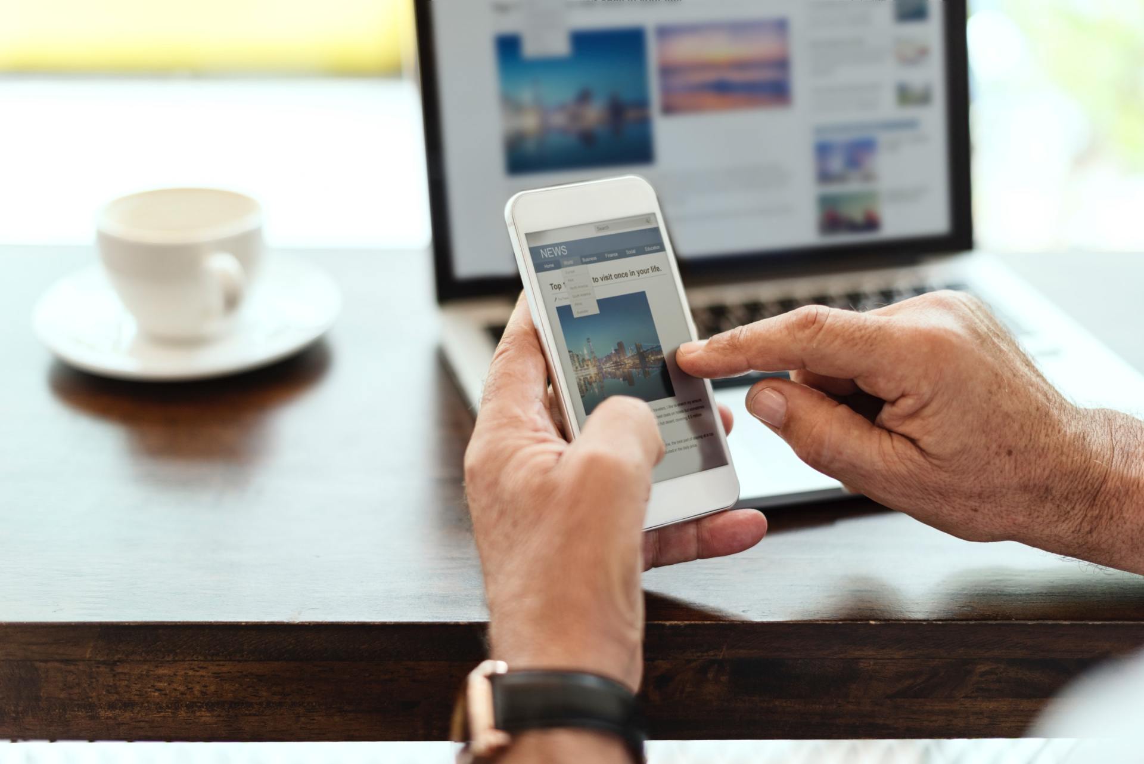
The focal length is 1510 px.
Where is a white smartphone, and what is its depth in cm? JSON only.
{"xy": [621, 330], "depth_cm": 58.5}
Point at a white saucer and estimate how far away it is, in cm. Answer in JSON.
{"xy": [143, 358], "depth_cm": 70.9}
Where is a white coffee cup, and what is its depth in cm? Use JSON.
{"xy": [182, 258], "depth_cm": 68.9}
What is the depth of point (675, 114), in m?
0.765
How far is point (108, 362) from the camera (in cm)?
70.2
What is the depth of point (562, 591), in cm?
50.2
